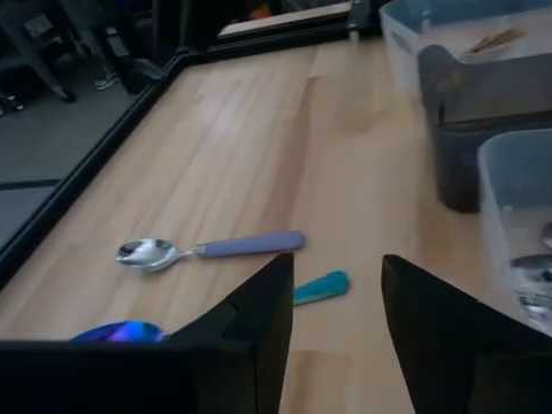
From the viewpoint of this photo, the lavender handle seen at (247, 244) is 1.0 feet away.
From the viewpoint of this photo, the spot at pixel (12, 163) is 9.0 feet away.
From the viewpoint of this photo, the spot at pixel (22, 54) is 10.2 feet away.
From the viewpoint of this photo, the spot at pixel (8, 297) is 1.2 feet away.
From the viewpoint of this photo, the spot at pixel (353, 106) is 1.4 feet away.
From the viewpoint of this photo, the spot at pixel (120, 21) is 8.8 feet away.
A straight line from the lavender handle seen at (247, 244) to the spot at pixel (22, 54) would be 11.9 feet long.
